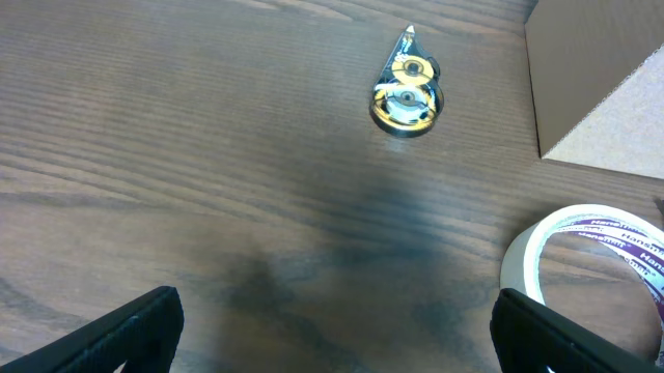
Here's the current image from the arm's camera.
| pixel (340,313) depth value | 16.7cm |
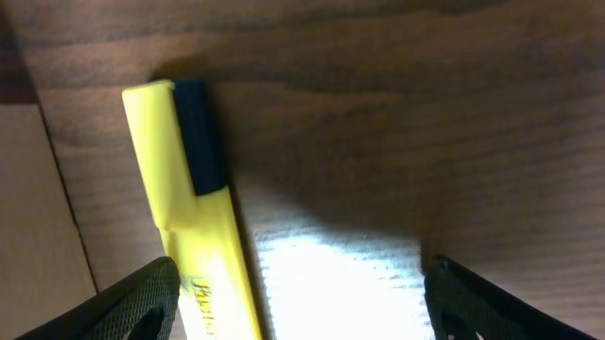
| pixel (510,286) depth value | 9.9cm |
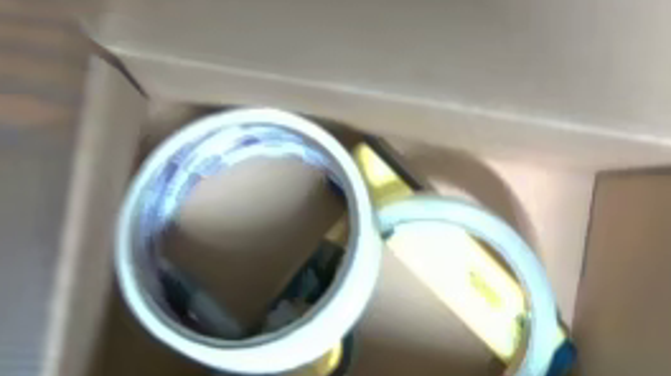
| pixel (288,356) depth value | 27.3cm |
